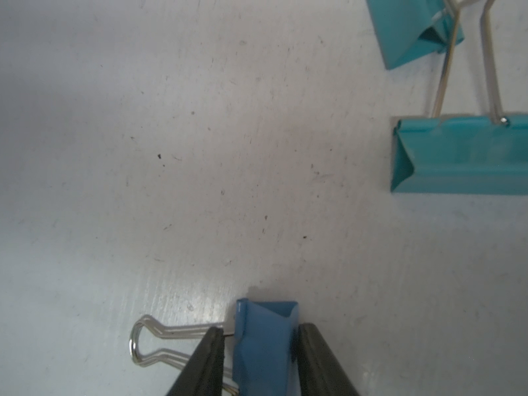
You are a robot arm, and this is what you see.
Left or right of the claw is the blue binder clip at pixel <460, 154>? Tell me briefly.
My answer: right.
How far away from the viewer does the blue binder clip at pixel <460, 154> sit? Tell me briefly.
7.8 centimeters, roughly.
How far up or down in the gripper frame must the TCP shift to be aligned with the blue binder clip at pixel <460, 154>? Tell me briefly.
Go 6.8 centimeters up.
